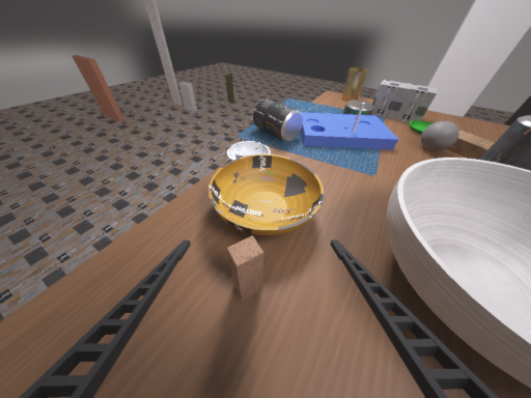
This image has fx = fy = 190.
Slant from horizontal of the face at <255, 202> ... 0°
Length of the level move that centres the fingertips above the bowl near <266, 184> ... 141 mm
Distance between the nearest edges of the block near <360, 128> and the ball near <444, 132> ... 64 mm
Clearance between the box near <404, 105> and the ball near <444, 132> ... 118 mm
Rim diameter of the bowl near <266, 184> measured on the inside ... 159 mm
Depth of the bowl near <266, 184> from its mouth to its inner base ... 46 mm
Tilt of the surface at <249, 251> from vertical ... 89°
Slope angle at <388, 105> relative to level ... 90°
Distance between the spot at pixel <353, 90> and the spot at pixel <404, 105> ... 187 mm
